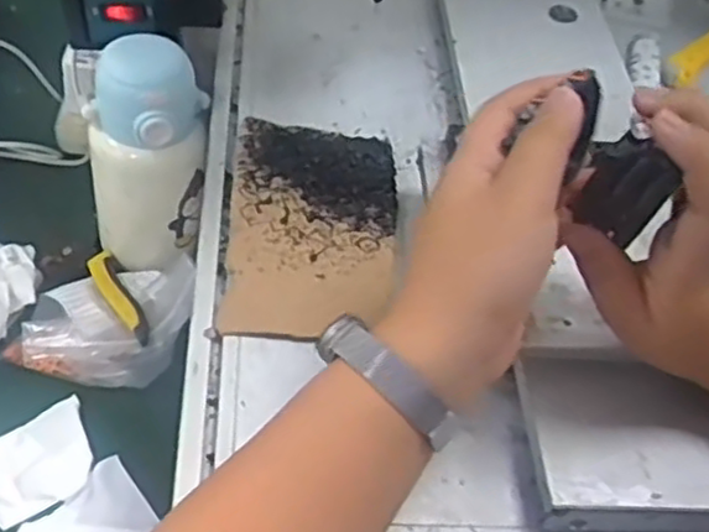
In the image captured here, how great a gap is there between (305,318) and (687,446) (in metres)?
0.196

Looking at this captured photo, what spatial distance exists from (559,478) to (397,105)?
0.968ft

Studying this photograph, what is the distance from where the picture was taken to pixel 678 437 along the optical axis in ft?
1.261

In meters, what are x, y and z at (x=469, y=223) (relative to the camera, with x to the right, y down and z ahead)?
(0.042, -0.016, 0.302)

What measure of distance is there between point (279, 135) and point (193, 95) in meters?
0.079

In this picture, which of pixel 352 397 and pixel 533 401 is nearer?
pixel 352 397

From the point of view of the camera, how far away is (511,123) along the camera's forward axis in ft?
1.122

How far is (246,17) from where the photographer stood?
0.624 meters

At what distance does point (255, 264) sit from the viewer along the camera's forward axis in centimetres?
45.0

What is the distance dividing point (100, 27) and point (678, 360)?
43.3 cm

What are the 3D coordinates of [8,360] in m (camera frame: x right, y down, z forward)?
(-0.245, 0.067, 0.557)

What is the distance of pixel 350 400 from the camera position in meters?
0.298

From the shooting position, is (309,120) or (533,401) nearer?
(533,401)

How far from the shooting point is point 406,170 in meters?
0.526

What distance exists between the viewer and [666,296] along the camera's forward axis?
0.334 m

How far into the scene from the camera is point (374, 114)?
0.561 meters

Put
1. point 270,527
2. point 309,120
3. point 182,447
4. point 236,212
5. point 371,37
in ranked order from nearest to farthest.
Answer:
point 270,527
point 182,447
point 236,212
point 309,120
point 371,37

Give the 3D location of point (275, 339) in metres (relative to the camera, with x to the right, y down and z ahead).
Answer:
(-0.042, 0.039, 0.423)

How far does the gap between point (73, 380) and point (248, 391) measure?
20.1 centimetres

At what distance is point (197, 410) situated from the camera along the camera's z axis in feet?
1.295

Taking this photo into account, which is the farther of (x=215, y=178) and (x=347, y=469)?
(x=215, y=178)

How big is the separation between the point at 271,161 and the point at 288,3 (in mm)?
208

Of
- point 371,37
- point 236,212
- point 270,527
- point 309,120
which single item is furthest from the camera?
point 371,37
